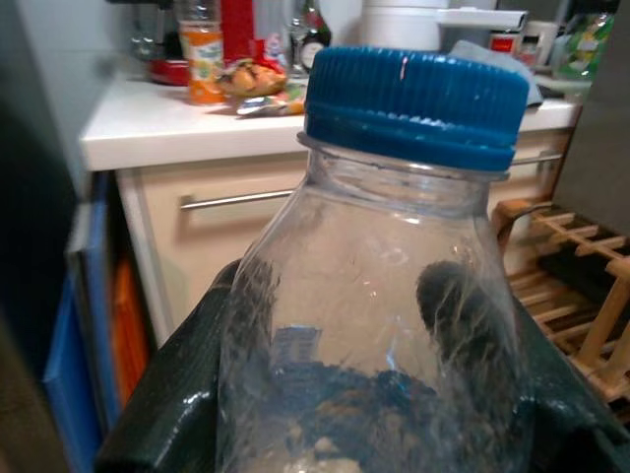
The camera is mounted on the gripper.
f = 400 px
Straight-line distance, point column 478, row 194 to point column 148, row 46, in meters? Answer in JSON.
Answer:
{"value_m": 0.863}
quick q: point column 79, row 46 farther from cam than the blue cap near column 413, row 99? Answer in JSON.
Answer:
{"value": true}
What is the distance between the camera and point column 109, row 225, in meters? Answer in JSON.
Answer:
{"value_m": 0.462}
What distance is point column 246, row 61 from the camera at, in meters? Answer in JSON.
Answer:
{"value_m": 0.488}
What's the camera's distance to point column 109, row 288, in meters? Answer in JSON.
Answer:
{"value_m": 0.452}
